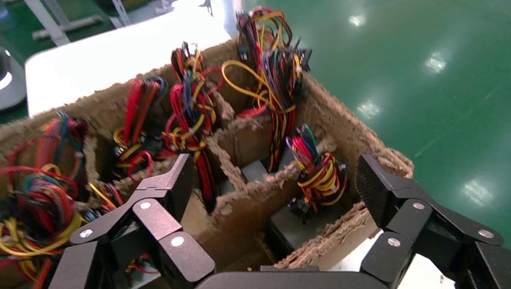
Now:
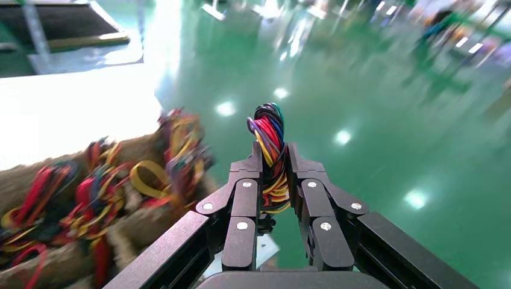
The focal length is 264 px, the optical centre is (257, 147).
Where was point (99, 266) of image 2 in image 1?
[204, 179]
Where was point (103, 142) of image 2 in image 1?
[186, 48]
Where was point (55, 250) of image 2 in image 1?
[161, 163]
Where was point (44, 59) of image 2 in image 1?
[123, 18]
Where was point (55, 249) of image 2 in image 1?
[161, 162]
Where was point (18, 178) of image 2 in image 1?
[117, 97]
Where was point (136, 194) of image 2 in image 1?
[228, 103]
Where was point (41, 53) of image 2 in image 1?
[120, 12]
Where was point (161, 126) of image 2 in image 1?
[243, 29]
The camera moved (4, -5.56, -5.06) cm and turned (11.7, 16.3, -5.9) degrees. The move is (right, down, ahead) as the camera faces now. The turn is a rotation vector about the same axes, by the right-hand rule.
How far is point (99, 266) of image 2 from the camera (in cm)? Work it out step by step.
Match in image 1: (204, 179)
Lens distortion: small
With the camera's turn undone = (204, 179) rotated by (-11.7, -16.3, 5.9) degrees = (107, 232)
Disparity in y = 232 - 266 = -34 px
Pixels from centre = 232 - 147 = 85 px
Depth = (focal length · move down - pixels from centre · move ahead) / disparity = (264 · (-5.56) - 85 · (-5.06)) / (-34) = (-1467.84 - (-430.1)) / (-34) = -1037.74 / (-34) = 30.5 cm
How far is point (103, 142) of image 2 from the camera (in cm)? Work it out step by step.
Match in image 1: (186, 48)
Lens distortion: small
With the camera's turn undone = (186, 48) rotated by (-11.7, -16.3, 5.9) degrees = (113, 87)
Disparity in y = 87 - 142 = -55 px
Pixels from centre = 87 - 147 = -60 px
Depth = (focal length · move down - pixels from centre · move ahead) / disparity = (264 · (-5.56) - (-60) · (-5.06)) / (-55) = (-1467.84 - 303.6) / (-55) = -1771.44 / (-55) = 32.2 cm
